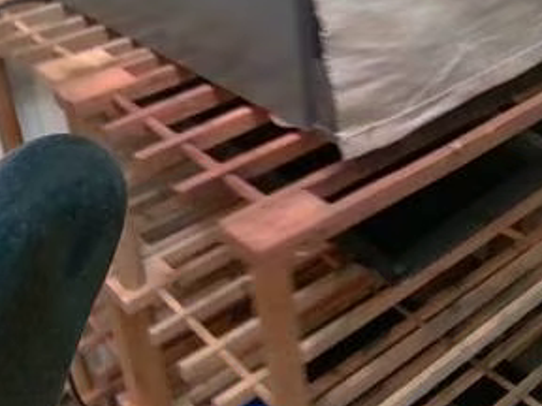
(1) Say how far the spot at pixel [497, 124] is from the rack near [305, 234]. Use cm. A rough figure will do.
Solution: 15cm
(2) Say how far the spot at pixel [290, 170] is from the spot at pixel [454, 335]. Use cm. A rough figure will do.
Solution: 23cm
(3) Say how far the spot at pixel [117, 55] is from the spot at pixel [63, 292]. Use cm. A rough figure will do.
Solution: 54cm
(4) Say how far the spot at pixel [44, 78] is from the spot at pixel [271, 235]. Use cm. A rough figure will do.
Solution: 30cm
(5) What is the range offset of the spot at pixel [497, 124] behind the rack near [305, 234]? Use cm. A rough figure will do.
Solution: 6cm
